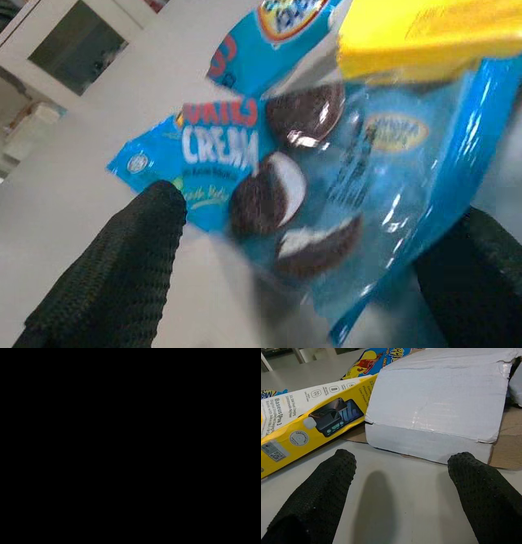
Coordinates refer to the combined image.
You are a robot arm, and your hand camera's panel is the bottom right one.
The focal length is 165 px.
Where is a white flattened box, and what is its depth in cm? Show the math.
Location: (435, 401)
Edge pixels: (376, 380), (503, 411)
Span in the image = √((503 - 376)² + (411 - 380)²) = 131 px
Actual span ≈ 9.8 cm
Depth = focal length × actual span / span in the image = 165 × 9.8 / 131 = 12.3 cm
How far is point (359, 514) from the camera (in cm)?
11.0
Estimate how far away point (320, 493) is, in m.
0.061
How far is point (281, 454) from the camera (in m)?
0.145
